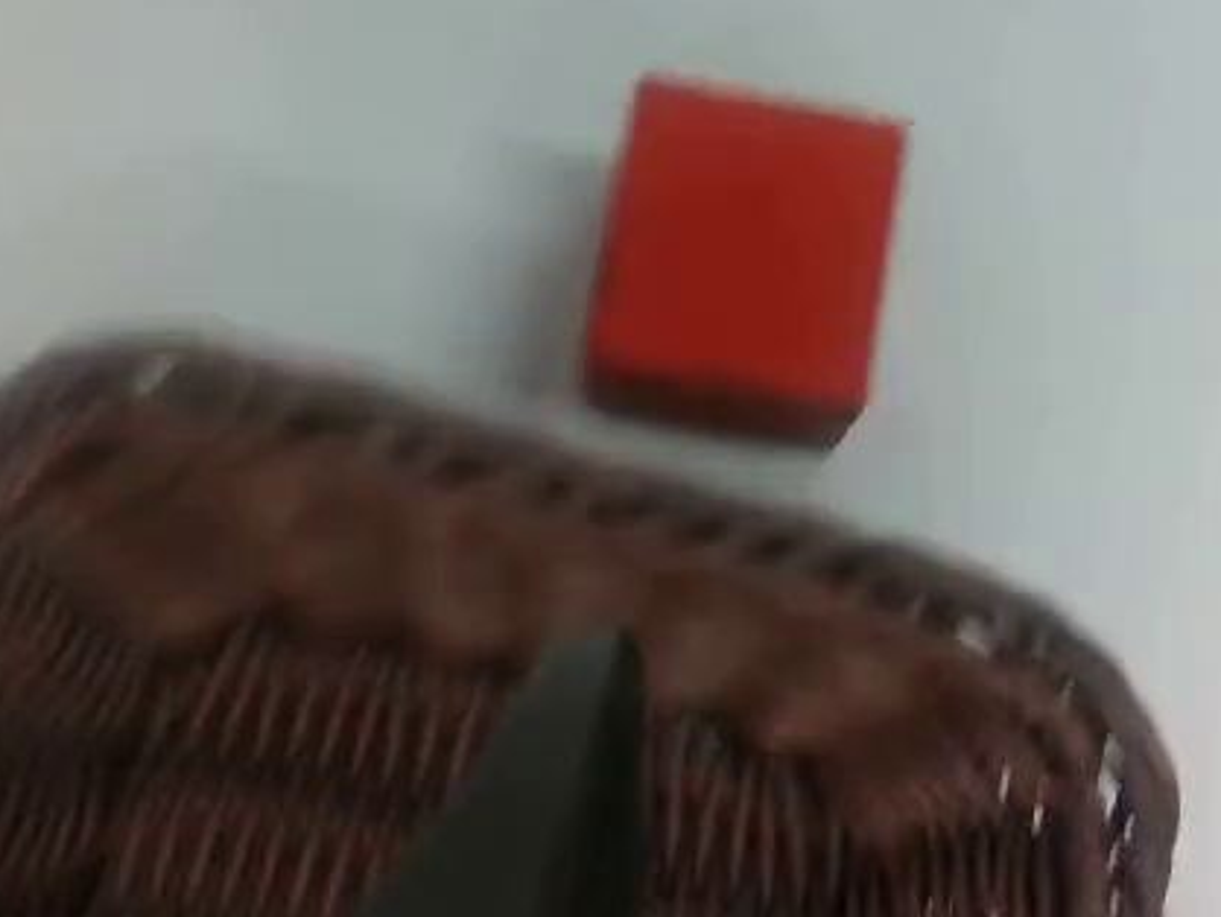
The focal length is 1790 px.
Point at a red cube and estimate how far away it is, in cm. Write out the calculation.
Pixel: (755, 202)
Opposite edges: (715, 425), (775, 101)
Apparent size = sqrt((775 - 715)^2 + (425 - 101)^2) = 330 px
True size: about 5.8 cm
Depth = focal length * true size / apparent size = 1790 * 5.8 / 330 = 31.5 cm
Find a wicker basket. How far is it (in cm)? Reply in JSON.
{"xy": [203, 605], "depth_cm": 27.9}
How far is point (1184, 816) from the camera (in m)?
0.310
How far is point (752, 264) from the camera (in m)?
0.284
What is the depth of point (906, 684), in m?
0.257
